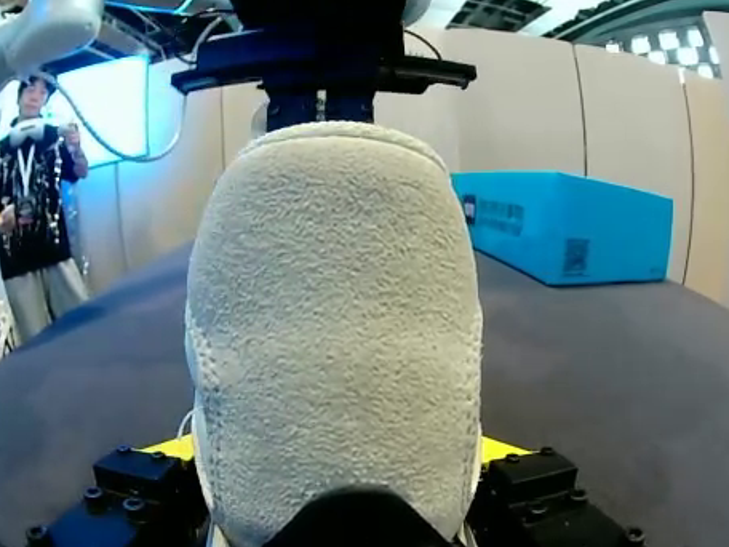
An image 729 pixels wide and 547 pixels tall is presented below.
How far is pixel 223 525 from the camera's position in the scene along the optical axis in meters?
0.056

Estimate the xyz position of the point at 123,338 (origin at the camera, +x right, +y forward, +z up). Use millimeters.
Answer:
(-227, 255, -56)

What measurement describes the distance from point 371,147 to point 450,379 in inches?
2.01

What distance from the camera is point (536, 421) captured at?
0.498 ft

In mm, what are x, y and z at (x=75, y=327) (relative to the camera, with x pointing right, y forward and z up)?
(-328, 276, -51)

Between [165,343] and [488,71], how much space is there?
2.018 metres

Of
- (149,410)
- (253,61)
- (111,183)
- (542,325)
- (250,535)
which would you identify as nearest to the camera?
(250,535)

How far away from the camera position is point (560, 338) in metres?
0.244

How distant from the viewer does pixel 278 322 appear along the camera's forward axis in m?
0.061

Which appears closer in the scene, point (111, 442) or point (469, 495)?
point (469, 495)

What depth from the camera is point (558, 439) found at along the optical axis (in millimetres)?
136

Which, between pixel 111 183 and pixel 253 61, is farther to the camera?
pixel 111 183

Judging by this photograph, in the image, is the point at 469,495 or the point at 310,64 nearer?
the point at 469,495

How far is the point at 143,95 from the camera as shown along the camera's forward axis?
4.615 feet

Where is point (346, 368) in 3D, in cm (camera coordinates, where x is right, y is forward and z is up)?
(-0.3, 5.9, -1.7)

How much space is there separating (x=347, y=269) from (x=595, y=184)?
42.9 centimetres

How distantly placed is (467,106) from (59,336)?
1.964m

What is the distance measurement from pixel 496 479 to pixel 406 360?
1.73 inches

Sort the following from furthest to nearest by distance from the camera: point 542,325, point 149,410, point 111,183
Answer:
point 111,183
point 542,325
point 149,410

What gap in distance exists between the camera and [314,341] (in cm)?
6.0

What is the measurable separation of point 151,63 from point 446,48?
173.2 cm

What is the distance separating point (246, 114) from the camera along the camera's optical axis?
5.327ft

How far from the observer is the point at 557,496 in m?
0.060
